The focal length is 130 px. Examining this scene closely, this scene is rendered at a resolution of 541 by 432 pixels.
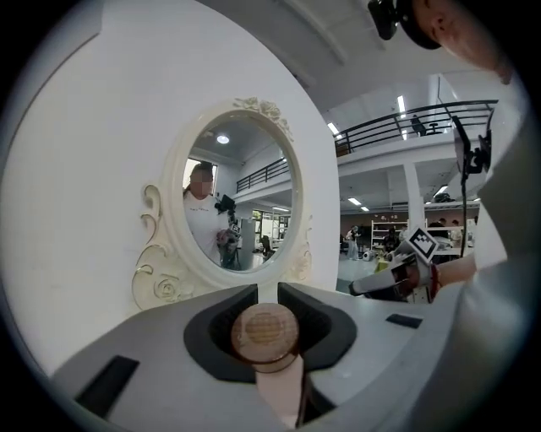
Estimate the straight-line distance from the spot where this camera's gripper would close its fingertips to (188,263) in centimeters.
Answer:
25.4

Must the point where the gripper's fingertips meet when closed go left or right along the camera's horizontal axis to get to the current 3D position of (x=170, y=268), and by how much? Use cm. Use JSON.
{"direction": "left", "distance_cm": 23.5}

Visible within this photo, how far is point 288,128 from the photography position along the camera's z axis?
49.9 centimetres

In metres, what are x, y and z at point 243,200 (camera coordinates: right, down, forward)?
(-0.087, -0.051, 0.409)

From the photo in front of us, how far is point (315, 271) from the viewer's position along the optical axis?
618 millimetres

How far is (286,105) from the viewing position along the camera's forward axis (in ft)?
1.775

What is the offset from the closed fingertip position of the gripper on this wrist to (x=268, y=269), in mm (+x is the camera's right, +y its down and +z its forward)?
(-12, 138, 324)

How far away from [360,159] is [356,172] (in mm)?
311

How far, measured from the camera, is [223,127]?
35.2 centimetres

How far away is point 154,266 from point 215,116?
429mm

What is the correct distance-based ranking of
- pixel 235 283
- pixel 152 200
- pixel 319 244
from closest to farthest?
pixel 152 200, pixel 235 283, pixel 319 244

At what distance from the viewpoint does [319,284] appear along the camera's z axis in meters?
0.646

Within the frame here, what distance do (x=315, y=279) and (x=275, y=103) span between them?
0.885 meters

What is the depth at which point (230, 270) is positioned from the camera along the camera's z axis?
0.348 m

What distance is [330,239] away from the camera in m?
0.797

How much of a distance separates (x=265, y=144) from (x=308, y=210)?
13.53 inches

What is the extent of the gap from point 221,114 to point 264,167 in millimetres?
236

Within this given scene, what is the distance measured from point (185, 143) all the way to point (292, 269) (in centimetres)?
56.7

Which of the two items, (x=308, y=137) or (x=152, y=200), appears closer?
(x=152, y=200)

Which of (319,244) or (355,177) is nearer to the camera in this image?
(319,244)

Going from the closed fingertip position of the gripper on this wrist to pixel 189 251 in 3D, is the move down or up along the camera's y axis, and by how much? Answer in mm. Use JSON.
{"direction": "down", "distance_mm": 28}

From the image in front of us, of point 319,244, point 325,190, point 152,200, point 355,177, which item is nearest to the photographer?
point 152,200

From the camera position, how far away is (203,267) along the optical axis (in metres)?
0.278

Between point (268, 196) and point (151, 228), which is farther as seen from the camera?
point (268, 196)

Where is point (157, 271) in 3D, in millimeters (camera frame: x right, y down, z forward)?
(-249, 124, 217)

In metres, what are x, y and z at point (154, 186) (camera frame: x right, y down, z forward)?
(-0.249, -0.063, 0.217)

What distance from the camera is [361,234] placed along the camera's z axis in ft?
18.440
